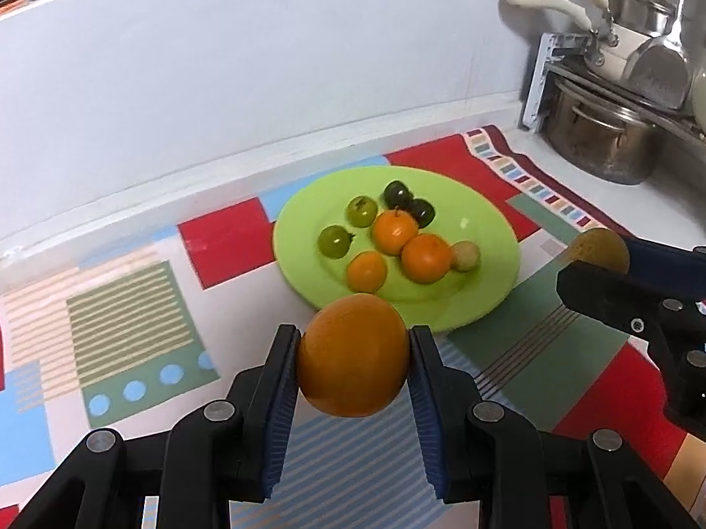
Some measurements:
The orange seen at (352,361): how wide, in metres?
0.030 metres
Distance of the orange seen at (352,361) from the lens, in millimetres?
97 millimetres
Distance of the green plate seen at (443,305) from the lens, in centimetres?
29.9 centimetres
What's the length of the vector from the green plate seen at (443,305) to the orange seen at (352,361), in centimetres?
21.4 centimetres
